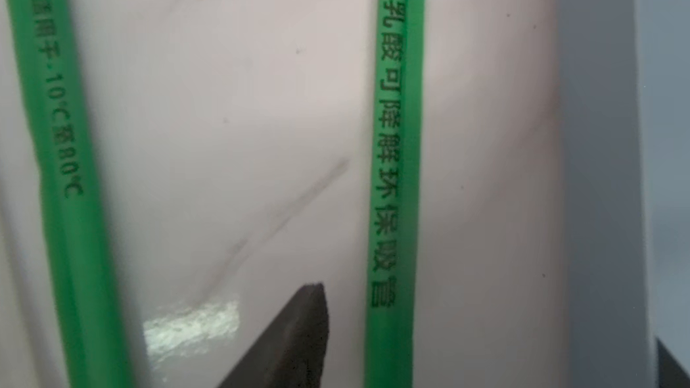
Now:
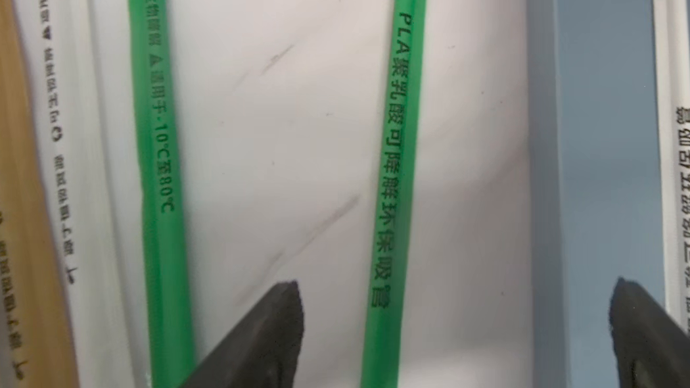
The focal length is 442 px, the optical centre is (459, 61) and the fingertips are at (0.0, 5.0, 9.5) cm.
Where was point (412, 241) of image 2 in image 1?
[422, 217]
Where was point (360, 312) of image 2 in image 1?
[357, 313]
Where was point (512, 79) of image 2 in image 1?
out of view
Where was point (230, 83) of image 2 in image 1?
[157, 11]
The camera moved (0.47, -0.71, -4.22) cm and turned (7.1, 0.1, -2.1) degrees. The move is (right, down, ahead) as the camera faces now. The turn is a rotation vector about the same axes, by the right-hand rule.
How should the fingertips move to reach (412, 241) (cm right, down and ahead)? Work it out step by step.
In image 1: (422, 217)
Lens distortion: small, but non-square pixels can throw off triangulation
Estimated depth ≈ 14.5 cm
Right of the camera ≈ -1.5 cm
Down from the camera ≈ 5.5 cm
Offset = (right, down, depth) - fingertips = (-1.5, 5.5, 14.5) - (0.0, 5.0, 9.5) = (-1.5, 0.5, 5.0) cm
Would the fingertips close on that exact spot? no
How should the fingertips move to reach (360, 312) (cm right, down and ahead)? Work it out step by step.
In image 1: (357, 313)
Lens distortion: small
Without the rotation = (357, 313) rotated by (-7.1, -0.1, 2.1) degrees = (337, 387)
Shift in y = 387 - 312 = 75 px
Pixels from centre = 387 - 61 = 326 px
Depth = (focal length * move down - pixels from centre * move ahead) / shift = (442 * (-0.71) - 326 * (-4.22)) / 75 = (-313.82 - (-1375.72)) / 75 = 1061.9 / 75 = 14.2 cm
Right of the camera ≈ -3.2 cm
Down from the camera ≈ 7.5 cm
Offset = (right, down, depth) - fingertips = (-3.2, 7.5, 14.2) - (0.0, 5.0, 9.5) = (-3.2, 2.5, 4.7) cm
Would the fingertips close on that exact spot? no
